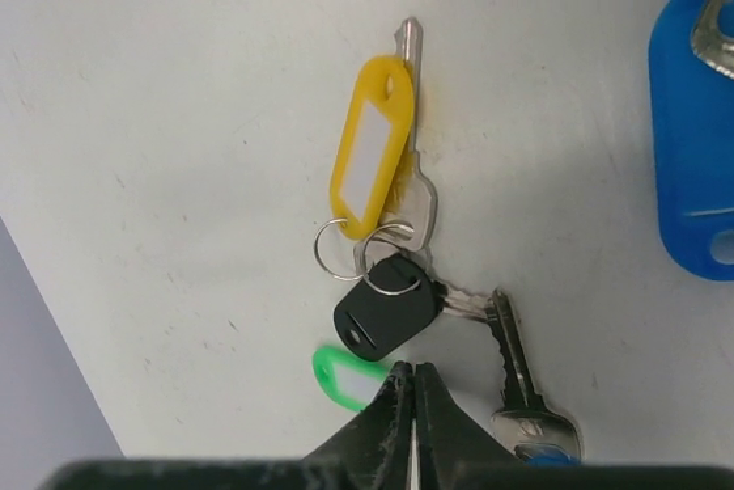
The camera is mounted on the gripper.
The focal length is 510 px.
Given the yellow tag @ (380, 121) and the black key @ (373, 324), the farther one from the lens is the black key.
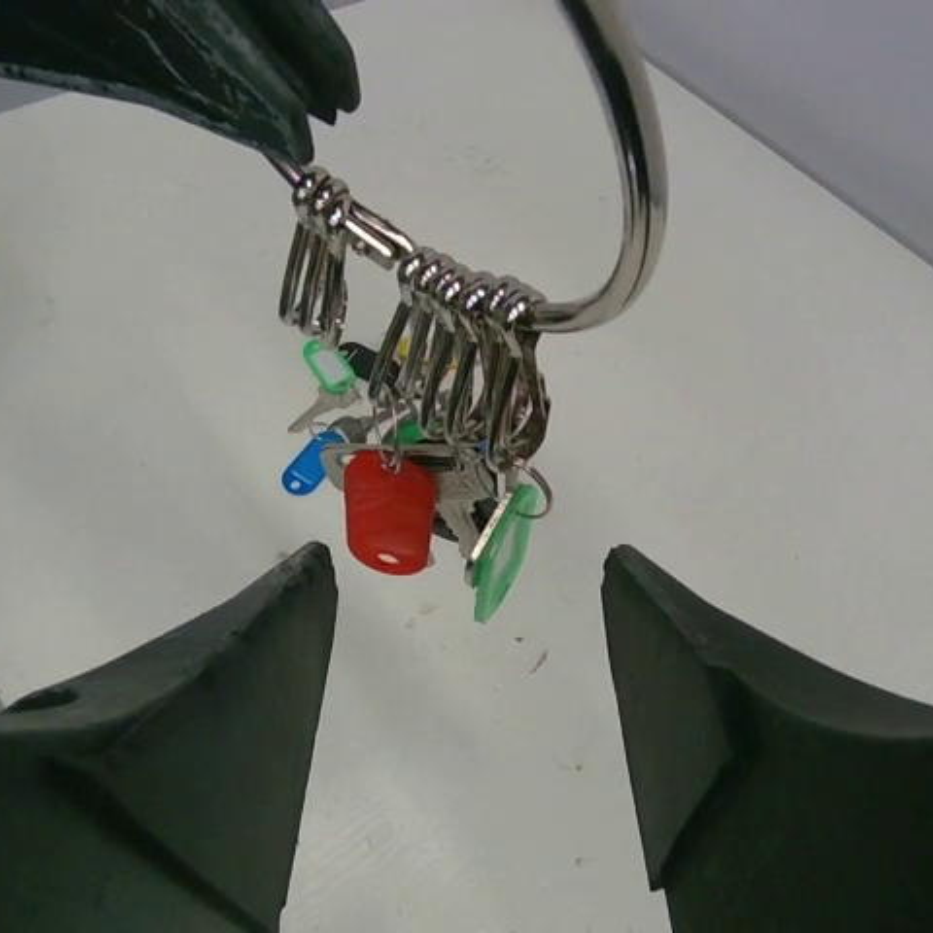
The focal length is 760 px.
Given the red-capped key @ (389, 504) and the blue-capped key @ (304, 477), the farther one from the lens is the blue-capped key.
